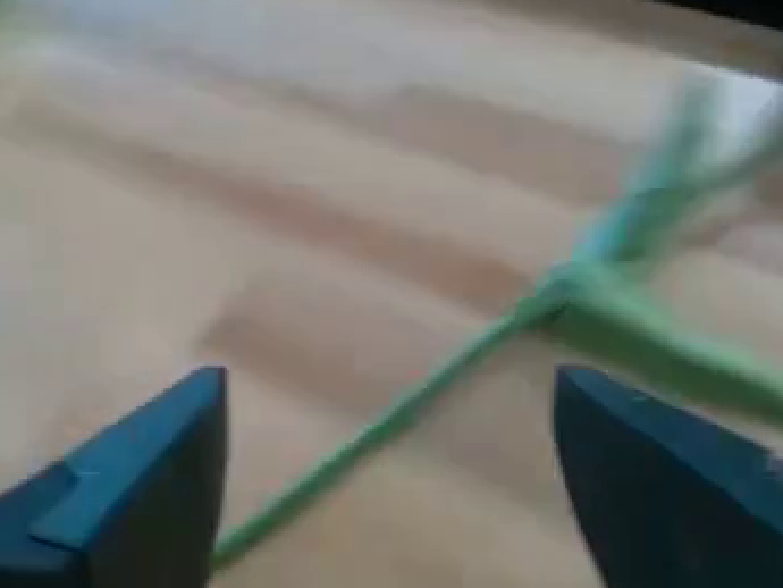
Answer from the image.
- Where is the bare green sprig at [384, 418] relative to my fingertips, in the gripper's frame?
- Right: 0.3 centimetres / down: 4.4 centimetres / forward: 6.4 centimetres
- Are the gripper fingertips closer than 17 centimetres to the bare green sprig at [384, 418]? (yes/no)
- Yes
